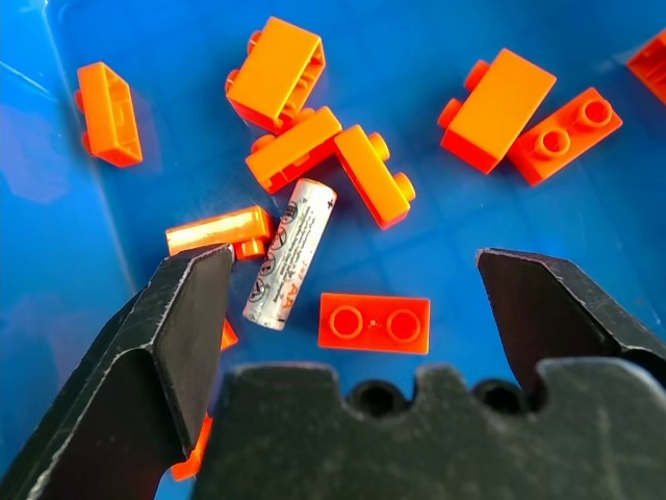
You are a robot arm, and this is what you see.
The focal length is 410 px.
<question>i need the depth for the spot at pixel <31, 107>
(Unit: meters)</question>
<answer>0.130 m from the camera.</answer>
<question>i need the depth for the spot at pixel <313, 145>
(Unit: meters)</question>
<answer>0.125 m from the camera.</answer>
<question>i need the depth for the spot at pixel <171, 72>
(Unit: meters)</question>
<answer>0.148 m from the camera.</answer>
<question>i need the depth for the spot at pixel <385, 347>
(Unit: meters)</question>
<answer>0.117 m from the camera.</answer>
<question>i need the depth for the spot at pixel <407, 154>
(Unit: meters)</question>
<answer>0.138 m from the camera.</answer>
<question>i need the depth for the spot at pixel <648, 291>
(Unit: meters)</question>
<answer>0.127 m from the camera.</answer>
